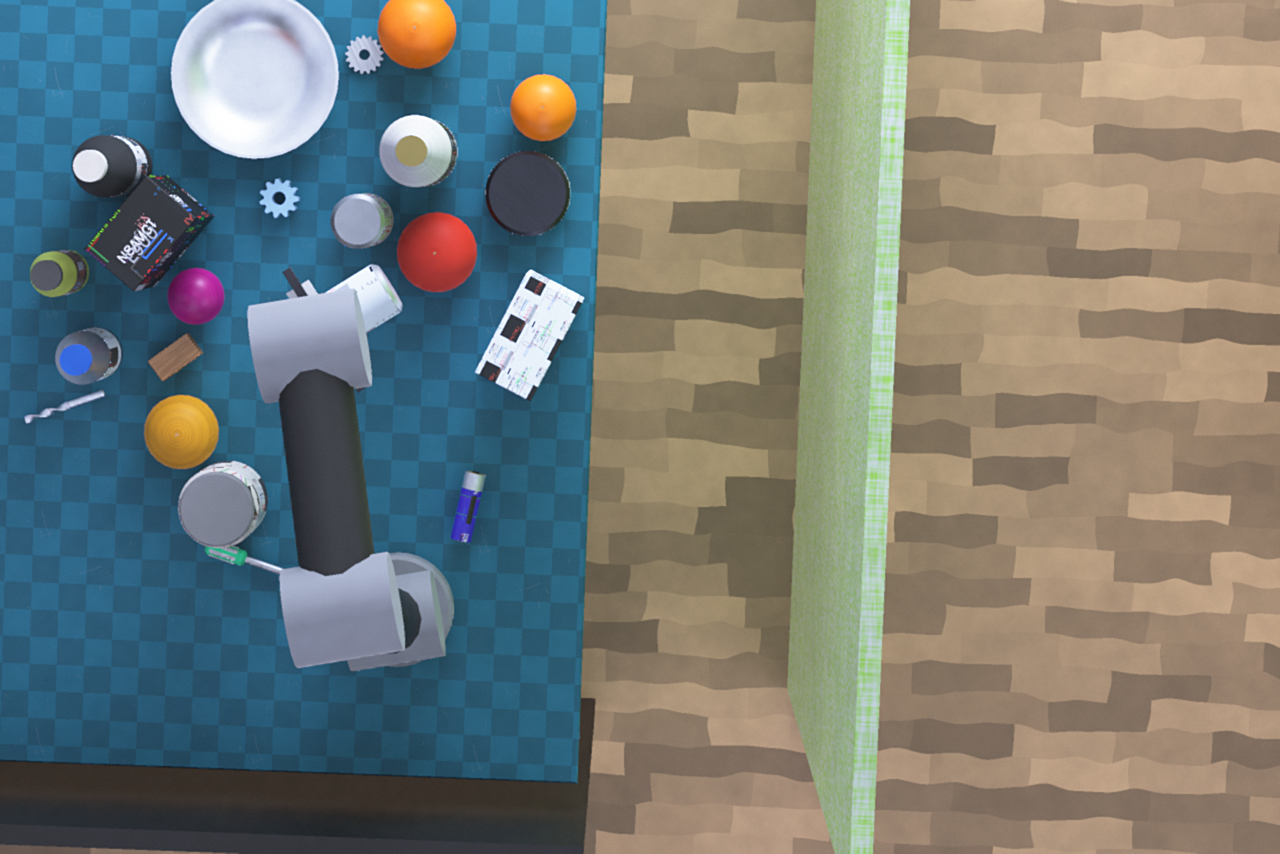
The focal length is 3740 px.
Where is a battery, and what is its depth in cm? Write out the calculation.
Pixel: (468, 506)
Edge pixels: (460, 540), (475, 472)
Size in the image = √((475 − 460)² + (540 − 472)²) = 70 px
True size ≈ 7.0 cm
Depth = focal length × true size ÷ size in the image = 3740 × 7.0 ÷ 70 = 374.0 cm
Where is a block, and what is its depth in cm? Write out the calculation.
Pixel: (175, 357)
Edge pixels: (155, 371), (195, 342)
Size in the image = √((195 − 155)² + (371 − 342)²) = 49 px
True size ≈ 5.0 cm
Depth = focal length × true size ÷ size in the image = 3740 × 5.0 ÷ 49 = 381.6 cm
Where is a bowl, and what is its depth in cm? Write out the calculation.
Pixel: (254, 76)
Edge pixels: (172, 79), (337, 79)
Size in the image = 337 − 172 = 165 px
True size ≈ 16.4 cm
Depth = focal length × true size ÷ size in the image = 3740 × 16.4 ÷ 165 = 371.7 cm
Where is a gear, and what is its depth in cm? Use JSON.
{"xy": [356, 51], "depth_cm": 375.5}
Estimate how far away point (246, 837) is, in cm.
363.1
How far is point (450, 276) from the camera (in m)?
3.713
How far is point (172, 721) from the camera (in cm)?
380.8
